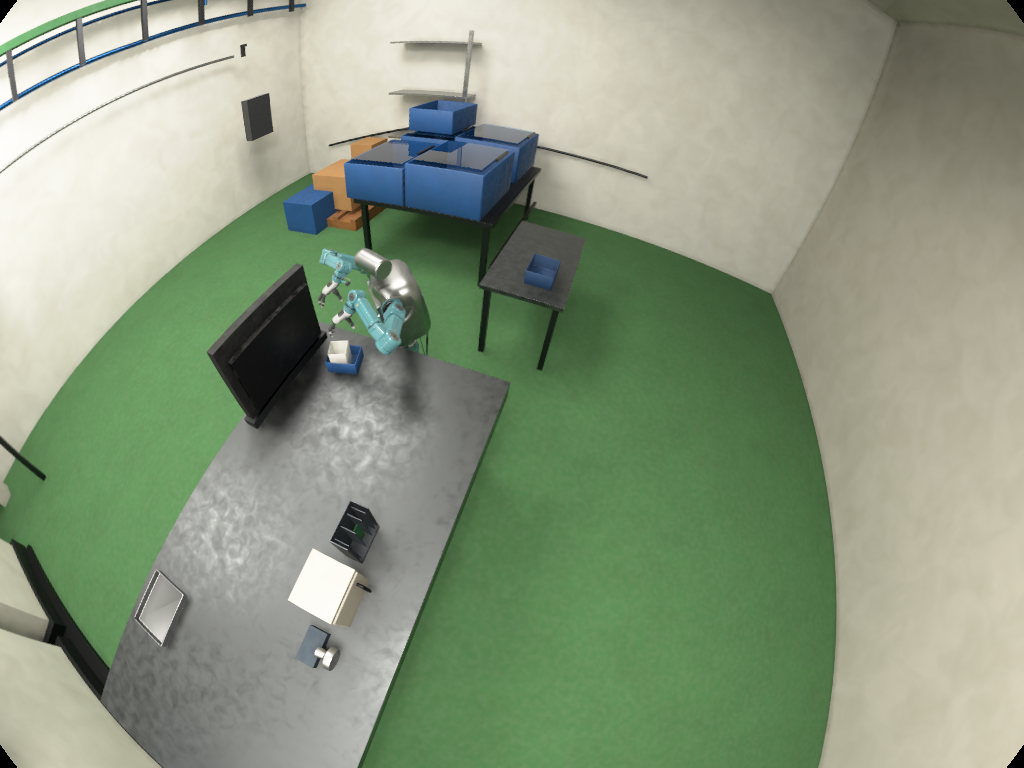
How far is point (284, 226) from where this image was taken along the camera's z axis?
4.379 metres

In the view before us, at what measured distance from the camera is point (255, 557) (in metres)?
1.229

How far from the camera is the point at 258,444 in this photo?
1.556 meters

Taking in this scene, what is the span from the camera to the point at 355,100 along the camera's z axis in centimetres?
451.4

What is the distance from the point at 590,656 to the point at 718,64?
6068 millimetres

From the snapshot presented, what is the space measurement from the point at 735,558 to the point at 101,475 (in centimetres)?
542.8

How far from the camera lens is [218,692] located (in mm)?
811

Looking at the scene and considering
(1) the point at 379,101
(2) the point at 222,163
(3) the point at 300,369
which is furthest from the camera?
(1) the point at 379,101

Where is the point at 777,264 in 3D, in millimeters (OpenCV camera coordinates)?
(4108, -1849, 4635)

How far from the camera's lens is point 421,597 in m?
1.280

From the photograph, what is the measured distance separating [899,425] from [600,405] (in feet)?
9.355

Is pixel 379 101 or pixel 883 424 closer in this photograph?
pixel 883 424

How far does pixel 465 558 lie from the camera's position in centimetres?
219.0

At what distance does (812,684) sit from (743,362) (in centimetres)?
342.0

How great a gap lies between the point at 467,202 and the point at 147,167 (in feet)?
14.185

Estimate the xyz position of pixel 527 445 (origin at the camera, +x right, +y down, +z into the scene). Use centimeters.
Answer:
(11.5, 45.6, 277.5)

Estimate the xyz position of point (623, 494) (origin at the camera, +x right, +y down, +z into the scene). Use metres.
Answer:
(0.818, 0.811, 2.610)

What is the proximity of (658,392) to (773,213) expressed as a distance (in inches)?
140.93

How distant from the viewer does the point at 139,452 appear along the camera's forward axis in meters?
2.095

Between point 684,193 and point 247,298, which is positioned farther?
point 684,193

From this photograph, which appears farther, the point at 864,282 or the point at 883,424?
the point at 864,282

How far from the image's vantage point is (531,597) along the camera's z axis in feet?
6.824

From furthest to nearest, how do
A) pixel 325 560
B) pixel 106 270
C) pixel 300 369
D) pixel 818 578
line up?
pixel 106 270 > pixel 818 578 > pixel 300 369 > pixel 325 560
